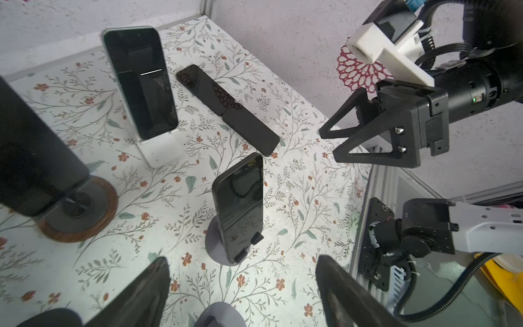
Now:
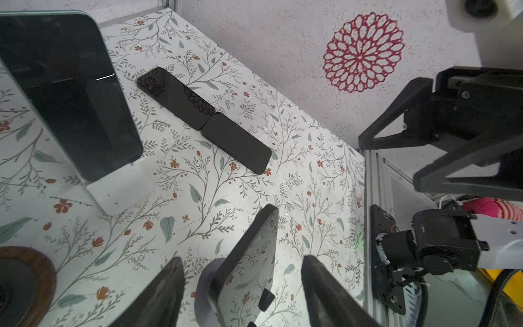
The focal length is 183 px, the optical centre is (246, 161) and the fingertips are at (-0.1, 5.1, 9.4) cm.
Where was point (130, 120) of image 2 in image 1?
[172, 103]
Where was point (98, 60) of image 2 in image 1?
[154, 58]
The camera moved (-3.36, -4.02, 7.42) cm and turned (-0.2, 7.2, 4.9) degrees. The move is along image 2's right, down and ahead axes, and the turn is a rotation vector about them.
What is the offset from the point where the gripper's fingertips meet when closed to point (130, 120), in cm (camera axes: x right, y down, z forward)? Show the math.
Match in image 1: (172, 103)
Lens distortion: small, but non-square pixels can throw off triangulation
Depth ≈ 21.8 cm
Right of the camera ≈ -13.7 cm
Down from the camera ≈ -4.7 cm
Offset = (right, down, depth) − fingertips = (-13.7, -4.7, 21.8) − (-0.1, 5.1, 9.4) = (-13.6, -9.8, 12.4) cm
Is that point where the fingertips would close? no
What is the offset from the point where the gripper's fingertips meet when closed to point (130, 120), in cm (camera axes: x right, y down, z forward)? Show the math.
Match in image 1: (172, 103)
Lens distortion: small, but non-square pixels can throw off triangulation
Depth ≈ 21.8 cm
Right of the camera ≈ -13.7 cm
Down from the camera ≈ -4.6 cm
Offset = (right, down, depth) − fingertips = (-13.7, -4.6, 21.8) − (-0.1, 5.1, 9.4) = (-13.6, -9.7, 12.4) cm
Is that point where the fingertips would close? no
